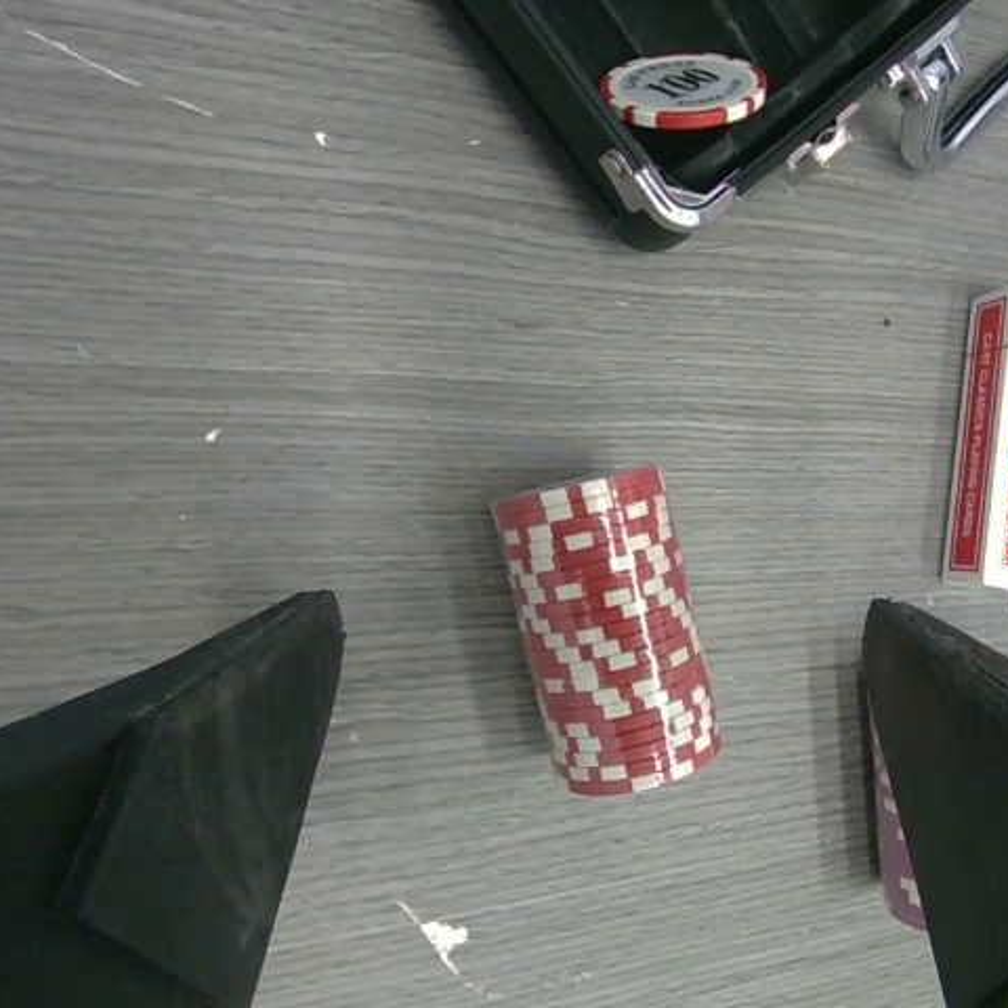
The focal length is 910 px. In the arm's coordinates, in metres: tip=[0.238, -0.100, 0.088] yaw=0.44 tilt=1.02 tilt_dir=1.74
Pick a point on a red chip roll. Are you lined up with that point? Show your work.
Red chip roll: pixel (586, 536)
Spot straight below the gripper: (472, 607)
Error right in the picture: about 0.014 m
Error up in the picture: about 0.016 m
Picture right, in the arm's axes = (cos(yaw), sin(yaw)) = (cos(0.44), sin(0.44)) = (0.905, 0.426)
Picture up, in the arm's axes = (-sin(yaw), cos(yaw)) = (-0.426, 0.905)
Move = error right * picture right + error up * picture up = 0.014 * (0.905, 0.426) + 0.016 * (-0.426, 0.905) = (0.006, 0.020) m
New position = tip + move = (0.238, -0.100) + (0.006, 0.020) = (0.244, -0.080) m
Distance to move = sqrt(0.006^2 + 0.020^2) = 0.021 m
Lined up (within 0.02 m)? 0.021 >= 0.02, so no
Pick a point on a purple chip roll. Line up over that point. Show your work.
Purple chip roll: pixel (895, 901)
Spot straight below the gripper: (472, 607)
Error right in the picture: about 0.115 m
Error up in the picture: about -0.080 m
Picture right, in the arm's axes = (cos(yaw), sin(yaw)) = (cos(0.44), sin(0.44)) = (0.905, 0.426)
Picture up, in the arm's axes = (-sin(yaw), cos(yaw)) = (-0.426, 0.905)
Move = error right * picture right + error up * picture up = 0.115 * (0.905, 0.426) + (-0.080) * (-0.426, 0.905) = (0.138, -0.023) m
New position = tip + move = (0.238, -0.100) + (0.138, -0.023) = (0.376, -0.123) m
Distance to move = sqrt(0.138^2 + (-0.023)^2) = 0.140 m
Lined up before moving (within 0.02 m)? 0.140 >= 0.02, so no
